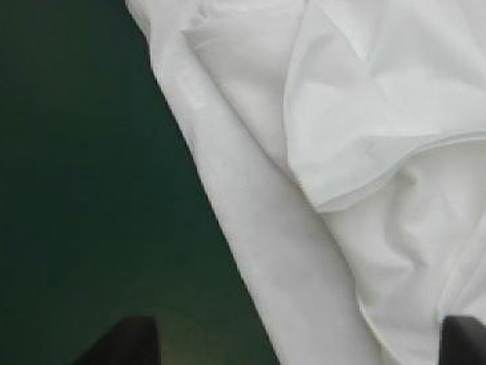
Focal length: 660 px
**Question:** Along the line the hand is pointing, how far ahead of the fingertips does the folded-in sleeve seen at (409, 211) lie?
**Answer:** About 15.6 centimetres along the axis.

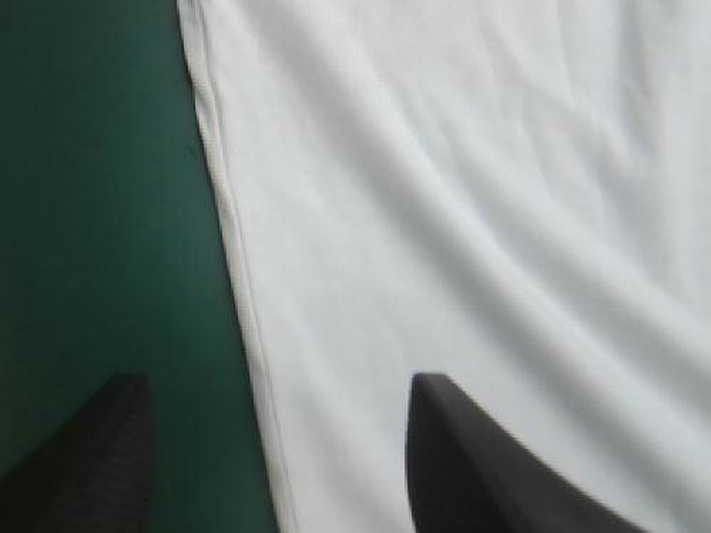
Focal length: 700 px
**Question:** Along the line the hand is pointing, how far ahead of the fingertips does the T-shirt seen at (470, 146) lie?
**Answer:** About 13.1 centimetres along the axis.

